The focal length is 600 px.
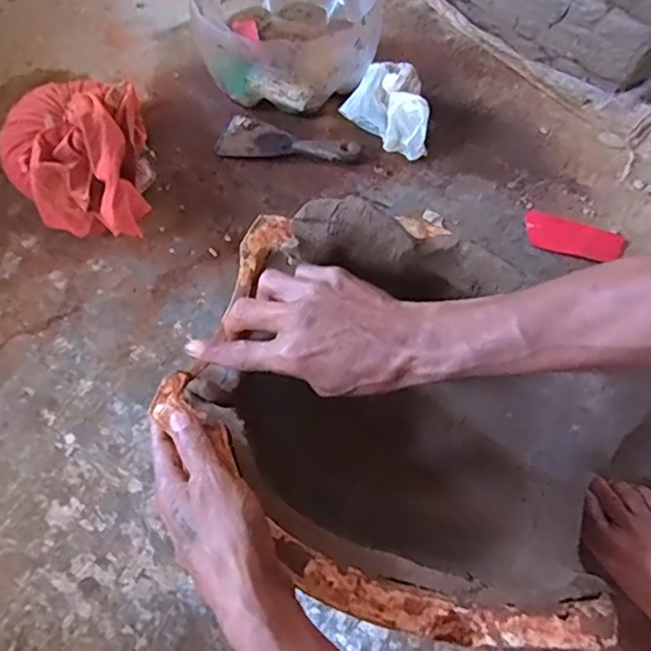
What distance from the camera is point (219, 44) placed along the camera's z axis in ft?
2.252

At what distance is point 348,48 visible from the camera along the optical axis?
707 mm

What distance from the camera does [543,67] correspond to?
2.713 feet

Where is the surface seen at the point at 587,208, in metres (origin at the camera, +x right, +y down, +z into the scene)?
(0.310, -0.139, 0.719)

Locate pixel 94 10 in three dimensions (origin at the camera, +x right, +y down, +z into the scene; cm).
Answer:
(-35.4, -48.2, 87.2)

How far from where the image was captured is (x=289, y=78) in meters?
0.697

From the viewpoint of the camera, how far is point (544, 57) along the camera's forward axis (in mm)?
827

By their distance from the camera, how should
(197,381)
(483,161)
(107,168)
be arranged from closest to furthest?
(197,381), (107,168), (483,161)

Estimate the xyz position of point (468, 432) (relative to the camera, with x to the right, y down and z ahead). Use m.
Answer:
(0.128, 0.095, 0.550)

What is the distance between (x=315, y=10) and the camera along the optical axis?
0.854m

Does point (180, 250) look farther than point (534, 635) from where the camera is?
Yes

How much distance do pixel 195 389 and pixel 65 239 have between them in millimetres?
346

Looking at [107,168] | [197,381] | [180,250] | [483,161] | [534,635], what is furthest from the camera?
[483,161]

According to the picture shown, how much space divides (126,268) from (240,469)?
0.339m

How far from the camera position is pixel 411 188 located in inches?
28.57

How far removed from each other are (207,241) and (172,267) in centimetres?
5.2

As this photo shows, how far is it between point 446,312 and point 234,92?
1.585ft

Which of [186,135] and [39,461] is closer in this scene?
[39,461]

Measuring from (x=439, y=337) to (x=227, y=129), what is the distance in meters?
0.485

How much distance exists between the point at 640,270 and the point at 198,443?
0.986 feet

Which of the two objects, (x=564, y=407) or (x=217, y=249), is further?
(x=217, y=249)

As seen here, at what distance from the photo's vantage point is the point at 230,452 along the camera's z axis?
41.9cm

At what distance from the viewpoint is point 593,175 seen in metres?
0.745
